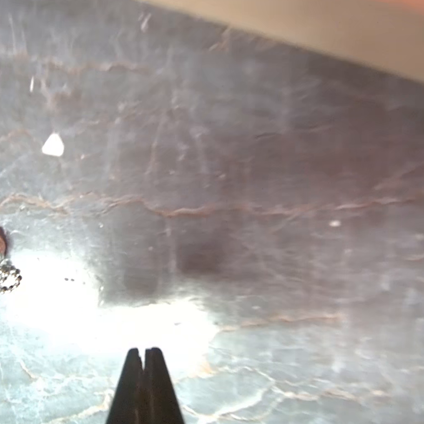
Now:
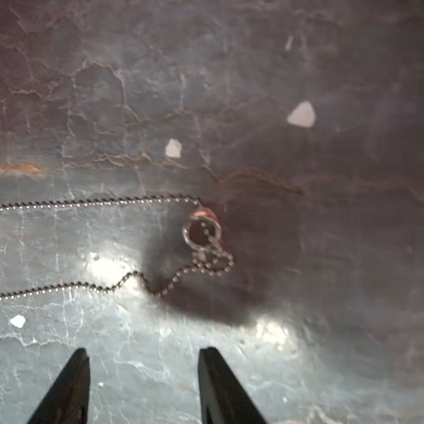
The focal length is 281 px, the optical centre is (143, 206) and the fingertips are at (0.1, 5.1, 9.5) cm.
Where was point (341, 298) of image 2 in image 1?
[111, 295]
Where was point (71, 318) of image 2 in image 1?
out of view
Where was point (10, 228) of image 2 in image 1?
out of view
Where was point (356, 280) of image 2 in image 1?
[119, 279]
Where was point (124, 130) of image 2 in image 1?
out of view
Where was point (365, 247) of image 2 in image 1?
[120, 251]
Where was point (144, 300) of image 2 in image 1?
out of view
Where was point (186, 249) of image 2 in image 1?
out of view
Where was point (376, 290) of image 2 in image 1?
[135, 284]
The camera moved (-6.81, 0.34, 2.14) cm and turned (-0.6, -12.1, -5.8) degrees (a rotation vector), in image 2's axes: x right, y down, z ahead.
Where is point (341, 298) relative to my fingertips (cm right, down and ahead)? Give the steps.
Same point in image 1: (111, 295)
Lens distortion: small
Corrected for the turn = (111, 295) rotated by (0.6, 12.1, 5.8) degrees = (162, 291)
Parallax in x = 162 − 341 = -179 px
Pixels from centre = 162 − 143 = 19 px
Depth = (focal length × move right − pixels from centre × move ahead) / parallax = (281 × (-6.81) − 19 × 2.14) / (-179) = (-1913.61 − 40.66) / (-179) = -1954.27 / (-179) = 10.9 cm
Right of the camera ≈ 7.7 cm
Down from the camera ≈ 3.3 cm
From the fingertips = (right, down, depth) − fingertips = (7.7, 3.3, 10.9) − (0.1, 5.1, 9.5) = (7.6, -1.8, 1.4) cm
Would closing now pinch that exact spot? no
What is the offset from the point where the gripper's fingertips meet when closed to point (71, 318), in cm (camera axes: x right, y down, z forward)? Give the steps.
Same point in image 1: out of view, so can't triangulate
Depth by eye ≈ 14.0 cm
Right of the camera ≈ -3.6 cm
Down from the camera ≈ 5.2 cm
From the fingertips = (right, down, depth) − fingertips = (-3.6, 5.2, 14.0) − (0.1, 5.1, 9.5) = (-3.7, 0.1, 4.5) cm
Would closing now pinch that exact spot? no
